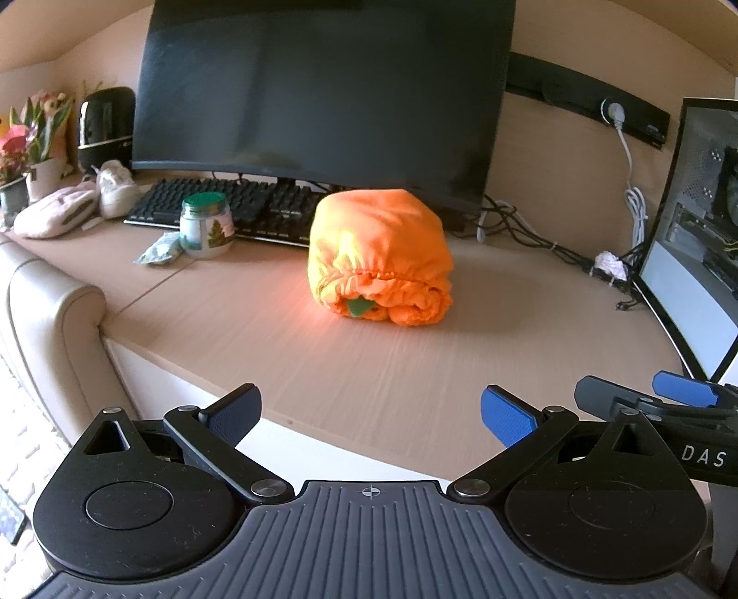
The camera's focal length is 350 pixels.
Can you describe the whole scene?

A black gripper with blue pads reaches toward a light wood-look desk with a bundle of orange fabric near its middle. Behind the bundle are a large dark monitor and a black keyboard, with a green-lidded jar, a small packet and some flowers toward the left. On the right, there are cables, a plugged-in power strip and a computer case with a clear side.

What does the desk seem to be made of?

It seems to be made of light wood or a wood-look board.

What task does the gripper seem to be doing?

It seems to be approaching the bundled orange cloth on the desk, perhaps to pick it up or unfold it.

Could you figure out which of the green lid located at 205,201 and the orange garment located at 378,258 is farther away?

the green lid

